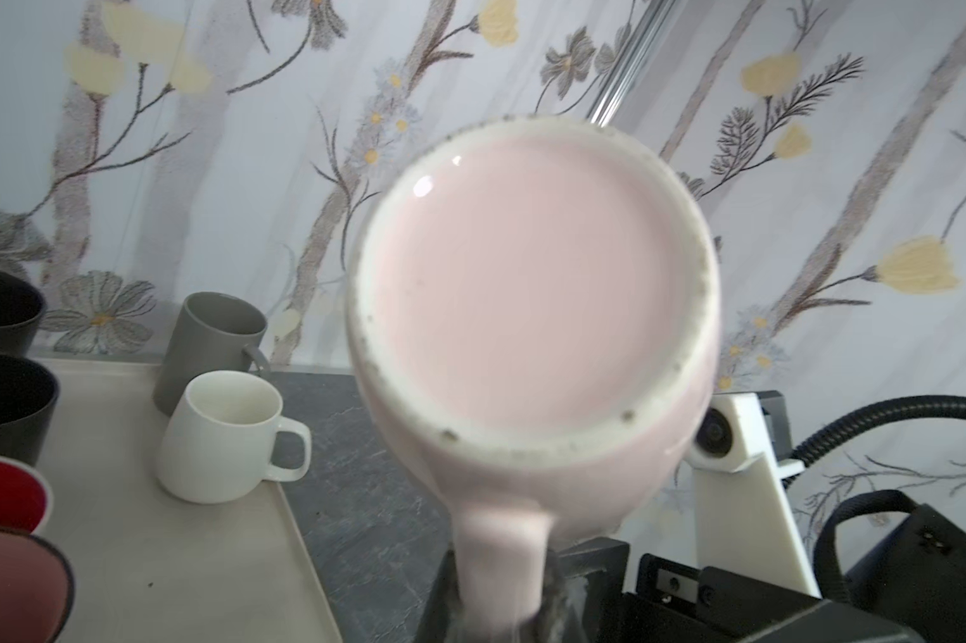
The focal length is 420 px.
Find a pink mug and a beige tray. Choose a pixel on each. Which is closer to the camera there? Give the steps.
Pink mug: at (532, 271), depth ≈ 6.4 cm
Beige tray: at (203, 624), depth ≈ 32.0 cm
Depths: 6.4 < 32.0
Closer to the camera: pink mug
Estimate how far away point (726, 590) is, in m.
0.18
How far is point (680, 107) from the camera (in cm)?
74.6
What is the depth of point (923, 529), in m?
0.19
